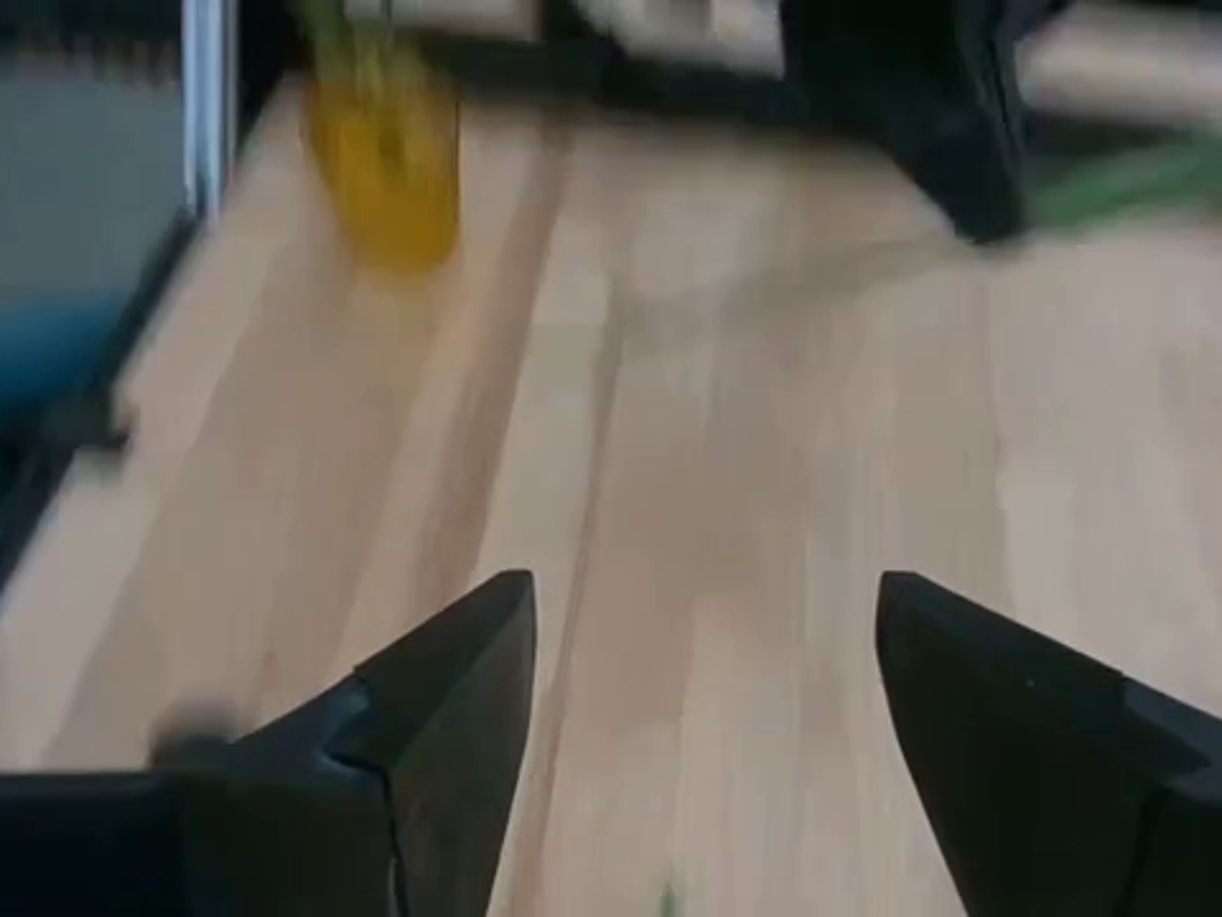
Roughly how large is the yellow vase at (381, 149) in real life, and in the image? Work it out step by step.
True size ≈ 10.1 cm
Endpoints: (381, 52), (381, 266)
Size in pixels = 266 − 52 = 214 px
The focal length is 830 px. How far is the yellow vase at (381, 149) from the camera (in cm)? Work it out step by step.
Depth = focal length × true size ÷ size in pixels = 830 × 10.1 ÷ 214 = 39.2 cm
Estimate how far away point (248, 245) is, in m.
0.44
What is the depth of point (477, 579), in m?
0.35
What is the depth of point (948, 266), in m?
0.47
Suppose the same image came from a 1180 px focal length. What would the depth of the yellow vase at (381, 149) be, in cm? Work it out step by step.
Depth = focal length × true size ÷ size in pixels = 1180 × 10.1 ÷ 214 = 55.7 cm
